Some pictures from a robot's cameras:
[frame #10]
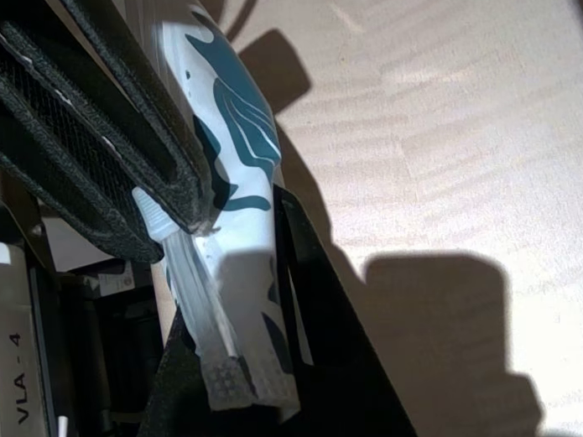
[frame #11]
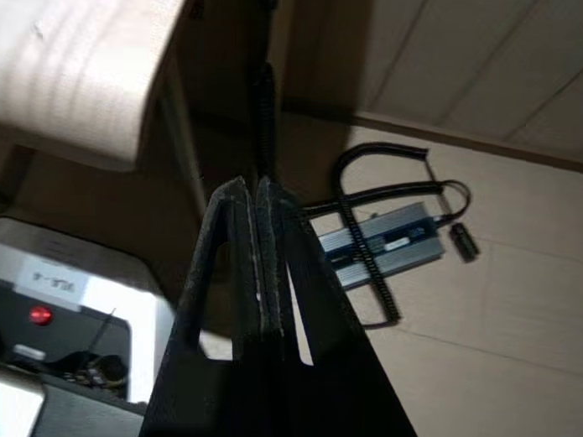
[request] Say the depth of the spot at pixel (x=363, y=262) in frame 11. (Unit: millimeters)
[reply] 1119
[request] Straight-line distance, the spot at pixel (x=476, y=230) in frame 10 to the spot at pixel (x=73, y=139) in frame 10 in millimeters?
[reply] 173
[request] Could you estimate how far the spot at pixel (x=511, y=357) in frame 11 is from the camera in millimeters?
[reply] 1110
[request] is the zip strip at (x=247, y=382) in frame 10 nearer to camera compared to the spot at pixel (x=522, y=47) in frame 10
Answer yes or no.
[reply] yes
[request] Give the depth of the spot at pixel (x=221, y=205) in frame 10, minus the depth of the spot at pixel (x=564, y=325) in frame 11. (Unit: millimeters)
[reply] -1043
